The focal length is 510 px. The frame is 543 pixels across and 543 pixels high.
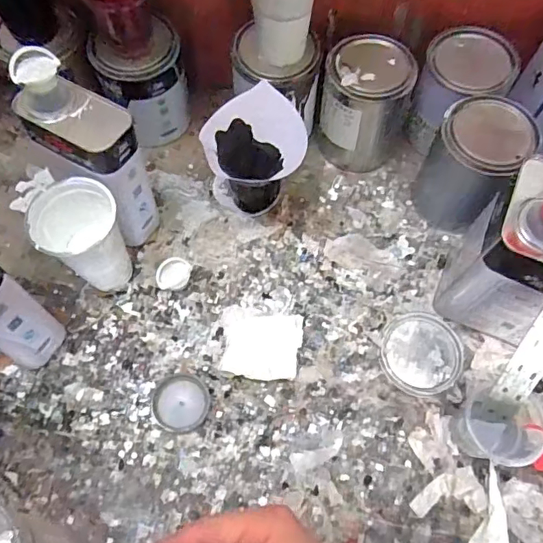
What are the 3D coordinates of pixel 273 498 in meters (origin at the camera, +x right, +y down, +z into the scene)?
(0.002, 0.230, 0.513)

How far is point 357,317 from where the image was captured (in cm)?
59.1

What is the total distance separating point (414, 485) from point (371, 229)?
301 millimetres

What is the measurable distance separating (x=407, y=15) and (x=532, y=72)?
173mm

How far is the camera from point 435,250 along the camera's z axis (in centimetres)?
63.5

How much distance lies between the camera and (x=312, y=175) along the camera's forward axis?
67.9cm

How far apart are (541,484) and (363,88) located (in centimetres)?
47.1

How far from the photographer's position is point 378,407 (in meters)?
0.549

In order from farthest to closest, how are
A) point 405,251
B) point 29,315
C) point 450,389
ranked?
point 405,251
point 450,389
point 29,315

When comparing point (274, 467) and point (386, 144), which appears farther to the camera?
point (386, 144)

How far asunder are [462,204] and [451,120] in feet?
0.365

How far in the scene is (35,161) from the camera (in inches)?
27.11

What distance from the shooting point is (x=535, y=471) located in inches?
20.96

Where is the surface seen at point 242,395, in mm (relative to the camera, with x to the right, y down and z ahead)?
(-32, 135, 550)

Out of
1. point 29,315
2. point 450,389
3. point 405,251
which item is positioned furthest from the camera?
point 405,251

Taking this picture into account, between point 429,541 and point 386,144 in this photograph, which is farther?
point 386,144

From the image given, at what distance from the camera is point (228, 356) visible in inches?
21.09

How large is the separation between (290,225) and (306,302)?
0.107 meters

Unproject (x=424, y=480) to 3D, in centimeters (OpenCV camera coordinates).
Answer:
(15.8, 21.7, 52.3)

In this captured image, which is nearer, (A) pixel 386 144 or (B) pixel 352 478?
(B) pixel 352 478

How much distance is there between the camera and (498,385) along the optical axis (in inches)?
19.39

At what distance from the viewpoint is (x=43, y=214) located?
50.1cm

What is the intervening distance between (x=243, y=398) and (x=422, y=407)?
196mm
